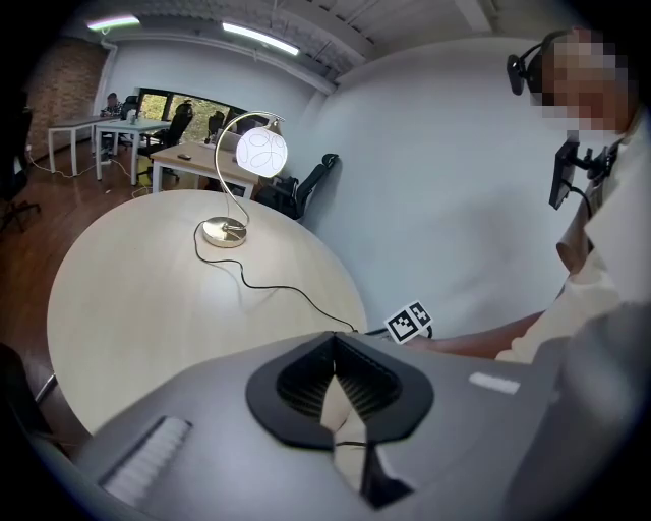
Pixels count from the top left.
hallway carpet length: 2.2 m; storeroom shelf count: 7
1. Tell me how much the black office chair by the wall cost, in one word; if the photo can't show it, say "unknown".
Unknown
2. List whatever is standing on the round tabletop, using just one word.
Lamp
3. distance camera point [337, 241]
Approximately 133.0 centimeters.
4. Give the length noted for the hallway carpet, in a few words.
2.2 m long
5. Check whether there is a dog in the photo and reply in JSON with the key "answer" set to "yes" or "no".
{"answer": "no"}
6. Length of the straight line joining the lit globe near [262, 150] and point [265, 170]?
Approximately 5.2 centimeters.
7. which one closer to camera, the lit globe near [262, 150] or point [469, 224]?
The lit globe near [262, 150].
